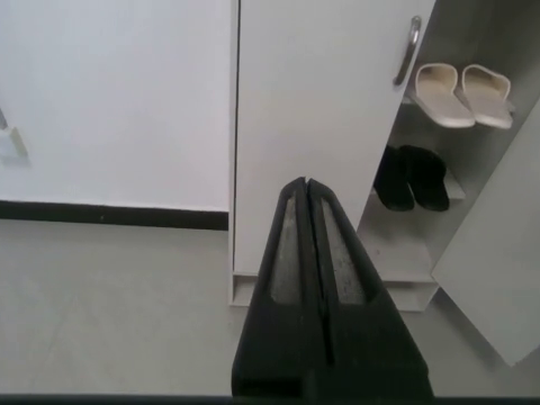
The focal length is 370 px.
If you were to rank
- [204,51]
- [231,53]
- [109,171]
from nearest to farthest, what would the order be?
[231,53], [204,51], [109,171]

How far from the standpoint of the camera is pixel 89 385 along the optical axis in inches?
27.90

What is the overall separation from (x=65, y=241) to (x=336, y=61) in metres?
0.821

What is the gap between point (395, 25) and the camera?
43.1 centimetres

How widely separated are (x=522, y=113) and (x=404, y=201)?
0.230 m

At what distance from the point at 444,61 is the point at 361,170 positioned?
33.7 cm

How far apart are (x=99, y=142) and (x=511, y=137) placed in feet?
2.679

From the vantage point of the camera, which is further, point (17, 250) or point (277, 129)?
point (17, 250)

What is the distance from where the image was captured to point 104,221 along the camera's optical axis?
0.974m

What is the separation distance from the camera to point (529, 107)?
55.6 centimetres

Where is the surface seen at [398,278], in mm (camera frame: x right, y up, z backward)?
(284, -167, -798)

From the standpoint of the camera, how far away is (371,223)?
0.906 m

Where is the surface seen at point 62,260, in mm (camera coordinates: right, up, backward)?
(-509, -142, -902)

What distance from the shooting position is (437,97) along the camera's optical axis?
558 millimetres

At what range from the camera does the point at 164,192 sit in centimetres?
92.9

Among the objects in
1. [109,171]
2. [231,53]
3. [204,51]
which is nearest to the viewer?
[231,53]

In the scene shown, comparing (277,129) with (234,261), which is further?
(234,261)

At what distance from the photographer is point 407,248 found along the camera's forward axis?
0.862 m

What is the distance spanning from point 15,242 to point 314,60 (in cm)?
88.7

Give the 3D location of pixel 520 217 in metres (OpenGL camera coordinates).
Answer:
(0.406, -0.025, -0.582)

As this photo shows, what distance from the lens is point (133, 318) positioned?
0.813m

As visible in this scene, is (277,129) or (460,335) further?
(460,335)

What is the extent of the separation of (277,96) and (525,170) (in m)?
0.408
